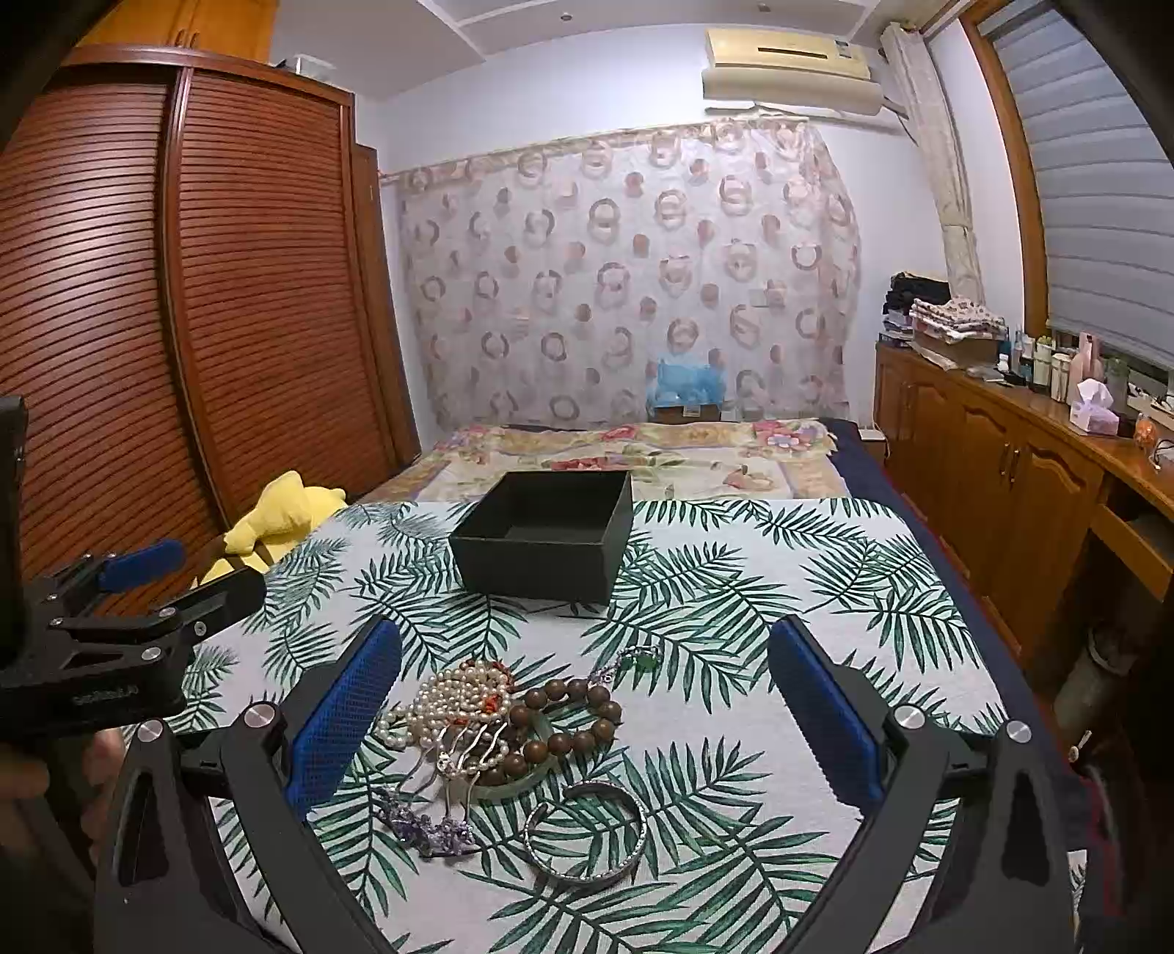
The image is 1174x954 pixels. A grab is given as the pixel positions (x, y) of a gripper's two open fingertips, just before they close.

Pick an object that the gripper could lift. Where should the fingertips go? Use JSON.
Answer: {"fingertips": [[606, 814], [642, 782]]}

